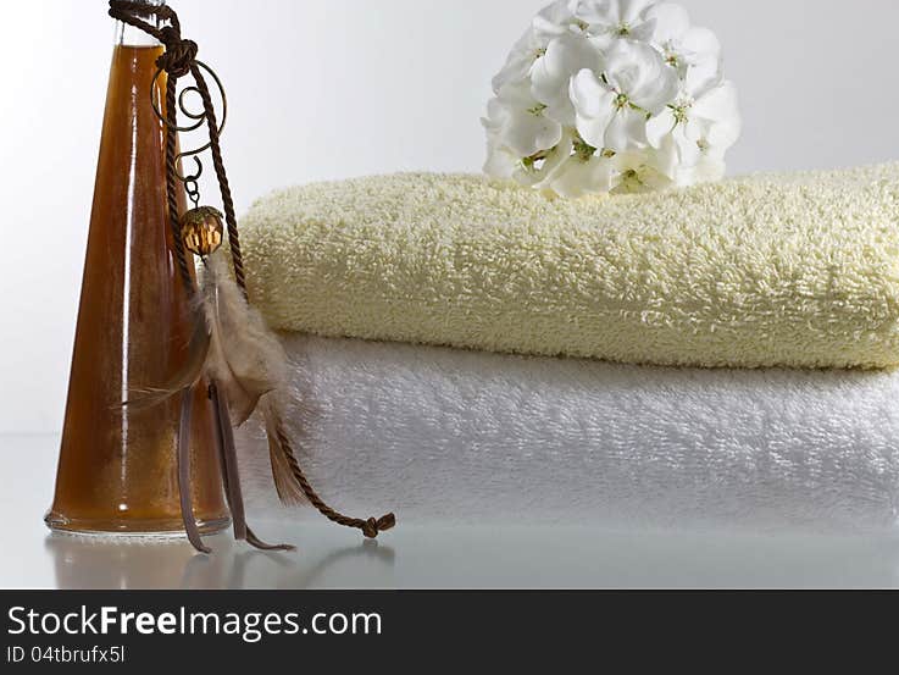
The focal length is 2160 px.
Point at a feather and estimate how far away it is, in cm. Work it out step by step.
Location: (247, 368)
Edge pixels: (210, 258), (295, 502)
Span in the image = √((295 − 210)² + (502 − 258)²) = 258 px
Actual span ≈ 8.7 cm
Distance = focal length × actual span ÷ span in the image = 2160 × 8.7 ÷ 258 = 72.8 cm
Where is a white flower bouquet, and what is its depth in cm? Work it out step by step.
Location: (611, 97)
Edge pixels: (482, 121), (731, 82)
Span in the image = √((731 − 482)² + (121 − 82)²) = 252 px
Actual span ≈ 9.3 cm
Distance = focal length × actual span ÷ span in the image = 2160 × 9.3 ÷ 252 = 79.7 cm
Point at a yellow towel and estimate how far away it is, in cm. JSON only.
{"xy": [650, 263], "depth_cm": 70.6}
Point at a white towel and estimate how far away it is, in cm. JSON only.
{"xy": [662, 438], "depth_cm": 71.8}
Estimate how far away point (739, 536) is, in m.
0.75
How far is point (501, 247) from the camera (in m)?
0.72
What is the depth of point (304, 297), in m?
0.76
